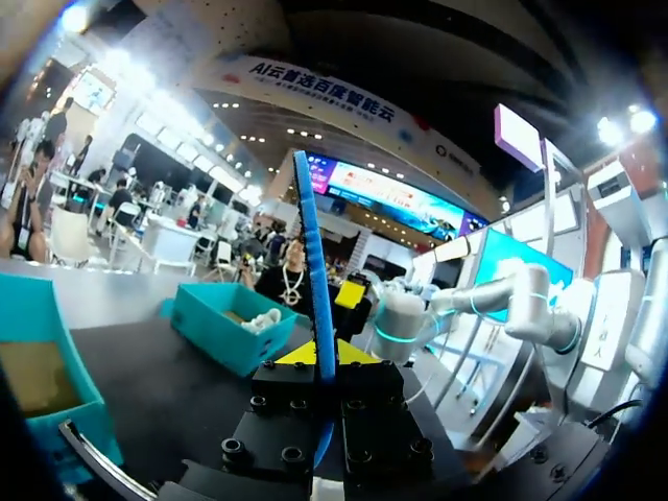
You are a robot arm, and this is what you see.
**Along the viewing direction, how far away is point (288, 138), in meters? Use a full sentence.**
In this image, the depth of point (288, 138) is roughly 6.506 m.

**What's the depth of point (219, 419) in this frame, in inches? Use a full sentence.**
Point (219, 419) lies at roughly 12.0 in from the camera.

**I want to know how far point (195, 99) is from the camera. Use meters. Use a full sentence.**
Measured from the camera, point (195, 99) is 4.172 m away.

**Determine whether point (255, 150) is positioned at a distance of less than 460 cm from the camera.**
no

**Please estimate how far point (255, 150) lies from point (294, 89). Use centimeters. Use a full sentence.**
The straight-line distance between point (255, 150) and point (294, 89) is 302.4 cm.

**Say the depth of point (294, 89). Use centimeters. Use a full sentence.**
The depth of point (294, 89) is 461.6 cm.

